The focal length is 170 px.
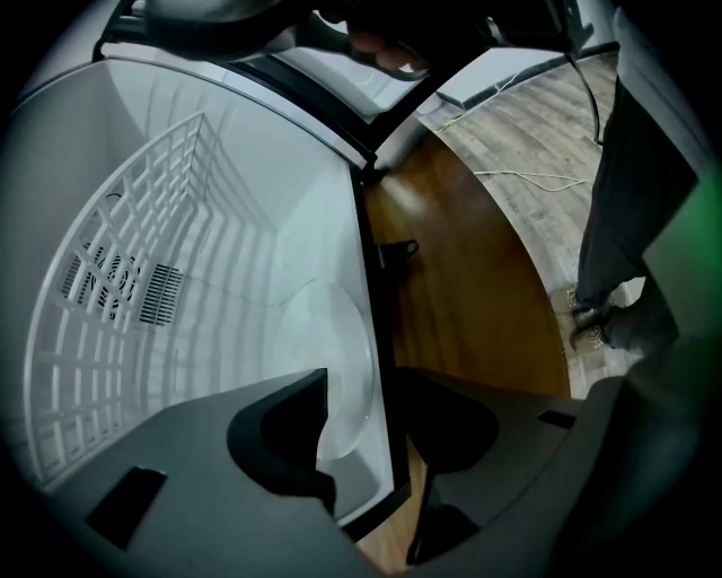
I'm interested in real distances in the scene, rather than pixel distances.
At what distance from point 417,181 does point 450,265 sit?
5.63 inches

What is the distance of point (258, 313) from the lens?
27.2cm

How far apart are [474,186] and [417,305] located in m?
0.158

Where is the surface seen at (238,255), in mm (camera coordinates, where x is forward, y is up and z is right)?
(276, 60, -233)

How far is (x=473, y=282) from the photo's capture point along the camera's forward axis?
0.501 ft

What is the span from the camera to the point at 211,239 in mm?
244

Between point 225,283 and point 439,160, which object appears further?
point 225,283

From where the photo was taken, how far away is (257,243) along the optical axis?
313 mm

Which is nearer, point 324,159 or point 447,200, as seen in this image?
point 447,200

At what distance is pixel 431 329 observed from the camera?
0.172m

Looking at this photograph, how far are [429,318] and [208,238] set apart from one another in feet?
1.238

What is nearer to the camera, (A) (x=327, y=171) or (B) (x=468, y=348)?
(B) (x=468, y=348)

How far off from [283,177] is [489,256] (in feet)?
1.036

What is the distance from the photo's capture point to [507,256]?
0.133 meters

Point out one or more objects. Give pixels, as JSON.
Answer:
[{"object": "plate", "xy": [345, 360]}]

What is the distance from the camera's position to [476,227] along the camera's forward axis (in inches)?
6.17

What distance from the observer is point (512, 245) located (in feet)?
0.428

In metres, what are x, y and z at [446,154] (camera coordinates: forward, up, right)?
(0.193, 0.192, 0.120)
